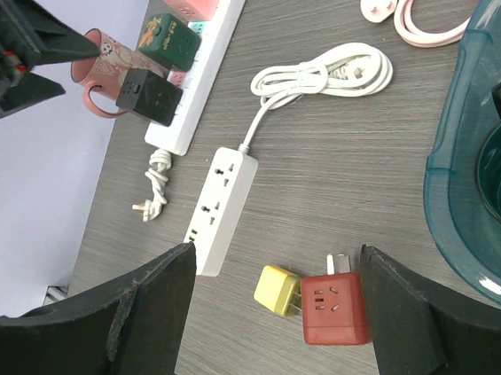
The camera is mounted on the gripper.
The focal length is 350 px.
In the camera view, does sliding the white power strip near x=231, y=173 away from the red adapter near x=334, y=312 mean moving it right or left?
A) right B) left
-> B
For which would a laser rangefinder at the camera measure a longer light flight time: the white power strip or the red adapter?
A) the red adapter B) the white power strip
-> B
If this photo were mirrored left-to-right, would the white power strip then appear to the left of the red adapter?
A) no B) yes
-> A
